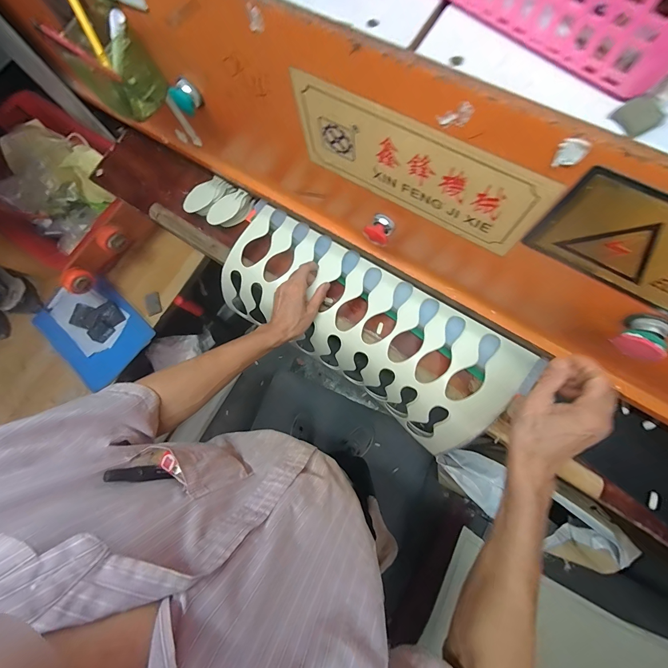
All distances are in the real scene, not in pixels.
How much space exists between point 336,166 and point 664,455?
67.0 centimetres

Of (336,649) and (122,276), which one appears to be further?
(122,276)

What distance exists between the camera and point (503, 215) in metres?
0.310

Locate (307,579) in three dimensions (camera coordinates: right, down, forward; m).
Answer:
(-0.022, 0.211, 0.273)

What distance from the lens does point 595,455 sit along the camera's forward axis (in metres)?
0.541

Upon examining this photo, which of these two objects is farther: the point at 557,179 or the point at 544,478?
the point at 544,478

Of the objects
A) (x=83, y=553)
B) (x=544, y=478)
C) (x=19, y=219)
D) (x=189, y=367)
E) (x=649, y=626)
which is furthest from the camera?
(x=19, y=219)

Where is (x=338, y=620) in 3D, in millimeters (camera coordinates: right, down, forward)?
(4, 232, 258)

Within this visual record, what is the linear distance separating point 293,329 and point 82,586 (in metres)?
0.410

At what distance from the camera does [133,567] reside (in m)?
0.183

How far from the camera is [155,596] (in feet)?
0.606

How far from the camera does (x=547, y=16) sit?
0.210 m

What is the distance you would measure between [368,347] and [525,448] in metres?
0.279

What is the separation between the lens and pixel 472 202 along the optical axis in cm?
31.6

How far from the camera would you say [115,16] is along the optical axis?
36.6cm

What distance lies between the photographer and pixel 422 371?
21.75 inches

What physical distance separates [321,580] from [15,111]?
4.484ft

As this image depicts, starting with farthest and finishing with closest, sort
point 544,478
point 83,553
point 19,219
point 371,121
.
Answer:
point 19,219 > point 544,478 > point 371,121 > point 83,553

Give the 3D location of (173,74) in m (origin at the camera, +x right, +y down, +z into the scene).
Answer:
(-0.222, -0.357, 0.438)

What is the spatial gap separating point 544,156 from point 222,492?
40.2 centimetres

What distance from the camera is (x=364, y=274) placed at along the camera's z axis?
0.579 meters

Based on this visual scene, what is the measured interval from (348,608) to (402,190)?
416 millimetres

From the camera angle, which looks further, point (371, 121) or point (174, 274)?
point (174, 274)
